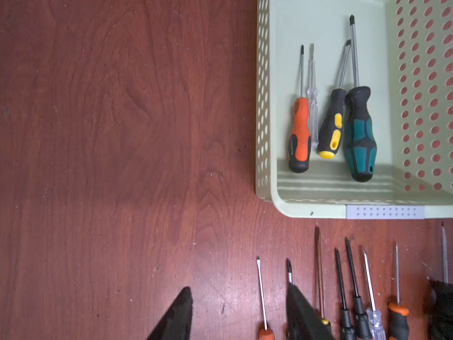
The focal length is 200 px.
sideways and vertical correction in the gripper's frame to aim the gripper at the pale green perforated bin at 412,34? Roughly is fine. 219 millimetres right, 128 millimetres up
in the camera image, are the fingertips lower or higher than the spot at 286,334 higher
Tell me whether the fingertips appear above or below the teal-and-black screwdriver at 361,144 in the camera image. below
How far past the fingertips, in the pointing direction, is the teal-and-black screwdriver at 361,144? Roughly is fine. 161 millimetres
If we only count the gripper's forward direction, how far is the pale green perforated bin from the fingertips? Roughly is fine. 241 millimetres
